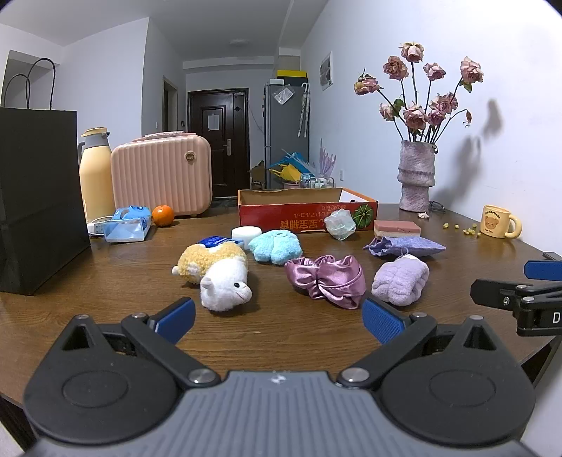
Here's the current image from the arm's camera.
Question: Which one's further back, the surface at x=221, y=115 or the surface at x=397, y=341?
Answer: The surface at x=221, y=115 is the more distant one.

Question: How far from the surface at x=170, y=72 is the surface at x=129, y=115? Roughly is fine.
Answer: It's about 1.5 m.

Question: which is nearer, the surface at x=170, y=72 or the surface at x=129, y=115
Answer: The surface at x=129, y=115 sits closer.

